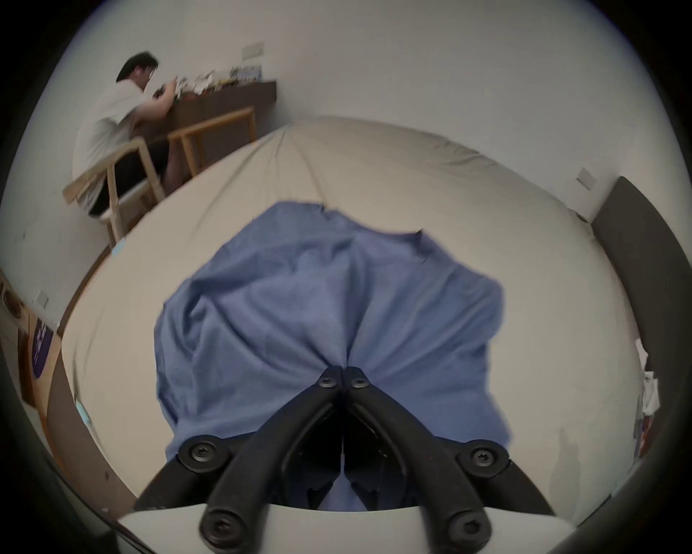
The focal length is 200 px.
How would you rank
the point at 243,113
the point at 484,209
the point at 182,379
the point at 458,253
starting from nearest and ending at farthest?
the point at 182,379, the point at 458,253, the point at 484,209, the point at 243,113

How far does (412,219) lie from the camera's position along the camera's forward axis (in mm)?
345

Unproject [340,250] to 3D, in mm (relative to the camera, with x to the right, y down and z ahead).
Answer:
(-8, -37, 272)

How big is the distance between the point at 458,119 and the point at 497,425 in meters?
1.22

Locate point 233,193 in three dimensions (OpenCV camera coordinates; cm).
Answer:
(-24.3, -18.1, 37.4)

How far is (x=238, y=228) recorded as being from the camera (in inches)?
12.05

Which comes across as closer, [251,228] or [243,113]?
[251,228]

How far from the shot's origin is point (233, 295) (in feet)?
0.73

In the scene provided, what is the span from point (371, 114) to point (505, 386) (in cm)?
124.3

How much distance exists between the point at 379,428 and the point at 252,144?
2.688 ft

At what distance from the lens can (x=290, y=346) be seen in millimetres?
199

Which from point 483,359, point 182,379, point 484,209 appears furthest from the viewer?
point 484,209

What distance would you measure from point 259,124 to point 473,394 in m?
1.66

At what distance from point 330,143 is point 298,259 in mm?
514

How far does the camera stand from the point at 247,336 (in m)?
0.20

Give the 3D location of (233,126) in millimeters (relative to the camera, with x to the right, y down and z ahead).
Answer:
(-530, -708, 689)

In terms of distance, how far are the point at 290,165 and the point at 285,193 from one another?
146 mm

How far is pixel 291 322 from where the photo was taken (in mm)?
211

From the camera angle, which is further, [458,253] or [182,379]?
[458,253]

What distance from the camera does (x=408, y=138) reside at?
0.68 metres

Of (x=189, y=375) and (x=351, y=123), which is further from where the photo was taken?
(x=351, y=123)

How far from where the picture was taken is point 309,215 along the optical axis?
318mm

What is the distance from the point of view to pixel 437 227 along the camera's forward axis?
33.9cm
